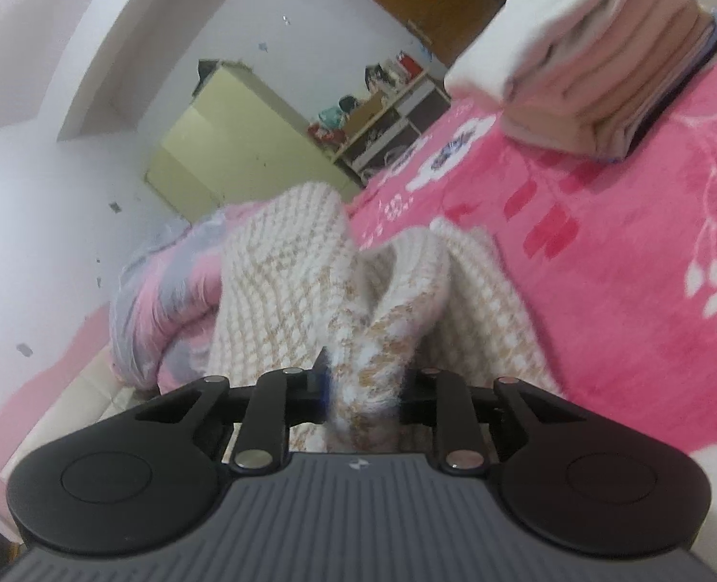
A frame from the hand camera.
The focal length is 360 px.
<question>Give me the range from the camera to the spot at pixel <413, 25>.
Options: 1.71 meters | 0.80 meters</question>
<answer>1.71 meters</answer>
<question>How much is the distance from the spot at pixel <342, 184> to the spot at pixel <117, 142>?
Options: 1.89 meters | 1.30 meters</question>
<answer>1.89 meters</answer>
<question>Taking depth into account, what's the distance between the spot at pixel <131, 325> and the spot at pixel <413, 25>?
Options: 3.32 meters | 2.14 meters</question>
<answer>2.14 meters</answer>
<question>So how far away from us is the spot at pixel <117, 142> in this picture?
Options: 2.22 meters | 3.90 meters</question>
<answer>2.22 meters</answer>
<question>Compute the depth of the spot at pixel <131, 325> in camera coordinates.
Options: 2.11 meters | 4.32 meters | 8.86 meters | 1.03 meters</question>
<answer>1.03 meters</answer>
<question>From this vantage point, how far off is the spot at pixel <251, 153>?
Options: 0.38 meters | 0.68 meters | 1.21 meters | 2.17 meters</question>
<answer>2.17 meters</answer>
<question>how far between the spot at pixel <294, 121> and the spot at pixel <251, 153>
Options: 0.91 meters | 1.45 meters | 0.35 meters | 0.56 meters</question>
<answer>0.35 meters</answer>
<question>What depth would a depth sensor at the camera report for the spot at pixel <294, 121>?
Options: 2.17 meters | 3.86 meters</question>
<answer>2.17 meters</answer>
